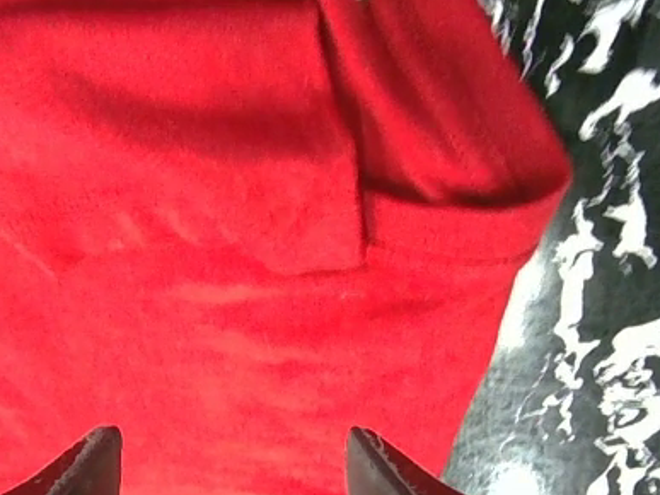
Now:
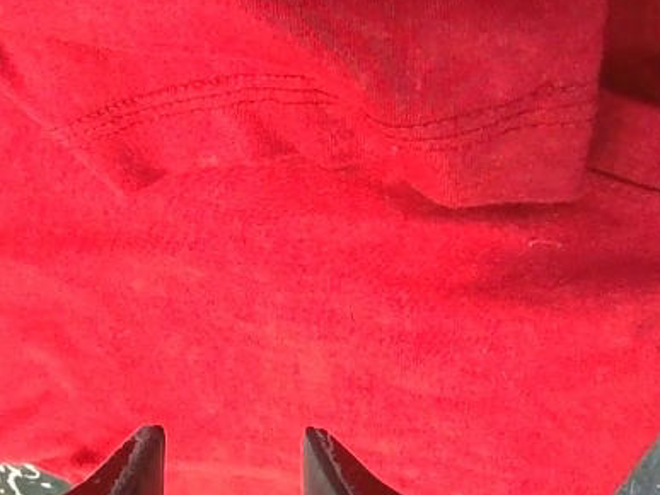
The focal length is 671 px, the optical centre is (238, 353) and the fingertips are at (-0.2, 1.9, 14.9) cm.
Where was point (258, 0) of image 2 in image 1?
[131, 144]
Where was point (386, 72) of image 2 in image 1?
[222, 188]
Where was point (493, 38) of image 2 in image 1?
[287, 167]
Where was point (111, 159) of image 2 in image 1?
[43, 248]
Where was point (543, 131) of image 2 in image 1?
[330, 221]
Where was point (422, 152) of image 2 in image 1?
[255, 238]
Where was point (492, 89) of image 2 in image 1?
[292, 199]
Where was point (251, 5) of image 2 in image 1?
[128, 147]
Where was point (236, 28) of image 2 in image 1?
[118, 161]
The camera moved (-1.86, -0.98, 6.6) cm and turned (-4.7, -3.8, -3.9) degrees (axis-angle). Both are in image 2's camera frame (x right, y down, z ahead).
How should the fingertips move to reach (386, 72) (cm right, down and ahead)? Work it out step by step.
Same point in image 1: (222, 188)
Lens distortion: small
With the camera's turn undone = (222, 188) rotated by (4.7, 3.8, 3.9) degrees = (280, 129)
Parallax in x = 280 - 386 = -106 px
Pixels from centre = 280 - 238 = 42 px
Depth = (focal length * move right - pixels from centre * move ahead) / parallax = (671 * (-1.86) - 42 * 6.6) / (-106) = (-1248.06 - 277.2) / (-106) = -1525.26 / (-106) = 14.4 cm
Right of the camera = (x - centre x) * depth / focal length = (386 - 238) * 14.4 / 671 = 3.2 cm
Down from the camera = (y - centre y) * depth / focal length = (72 - 353) * 14.4 / 671 = -6.0 cm
Offset = (right, down, depth) - fingertips = (3.2, -6.0, 14.4) - (-0.2, 1.9, 14.9) = (3.4, -7.9, -0.5) cm
Between the fingers? no
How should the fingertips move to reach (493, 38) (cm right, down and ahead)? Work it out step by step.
Same point in image 1: (287, 167)
Lens distortion: small
With the camera's turn undone = (287, 167) rotated by (4.7, 3.8, 3.9) degrees = (349, 110)
Parallax in x = 349 - 493 = -144 px
Pixels from centre = 349 - 238 = 111 px
Depth = (focal length * move right - pixels from centre * move ahead) / parallax = (671 * (-1.86) - 111 * 6.6) / (-144) = (-1248.06 - 732.6) / (-144) = -1980.66 / (-144) = 13.8 cm
Right of the camera = (x - centre x) * depth / focal length = (493 - 238) * 13.8 / 671 = 5.2 cm
Down from the camera = (y - centre y) * depth / focal length = (38 - 353) * 13.8 / 671 = -6.5 cm
Offset = (right, down, depth) - fingertips = (5.2, -6.5, 13.8) - (-0.2, 1.9, 14.9) = (5.4, -8.4, -1.1) cm
Between the fingers? no
